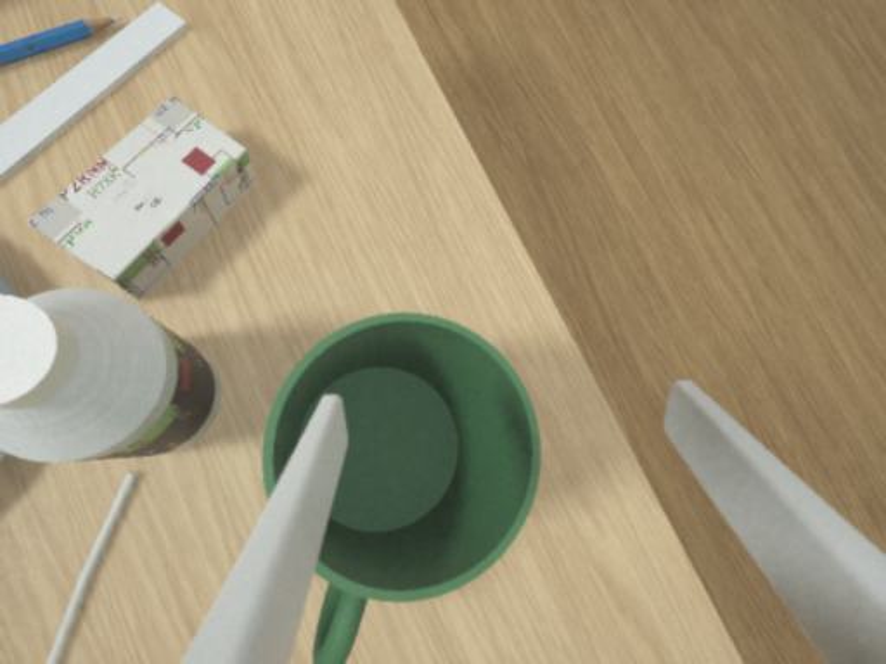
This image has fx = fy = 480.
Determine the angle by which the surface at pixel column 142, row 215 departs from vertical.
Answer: 90 deg
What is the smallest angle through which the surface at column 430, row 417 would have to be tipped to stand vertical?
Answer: 90 deg
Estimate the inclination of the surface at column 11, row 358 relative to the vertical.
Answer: 90 deg
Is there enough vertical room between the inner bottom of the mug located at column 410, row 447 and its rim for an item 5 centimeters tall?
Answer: yes
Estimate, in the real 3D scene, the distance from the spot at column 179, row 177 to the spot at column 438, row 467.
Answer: 21 centimeters
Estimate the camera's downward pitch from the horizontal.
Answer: 71 deg
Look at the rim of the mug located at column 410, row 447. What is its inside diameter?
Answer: 9 centimeters
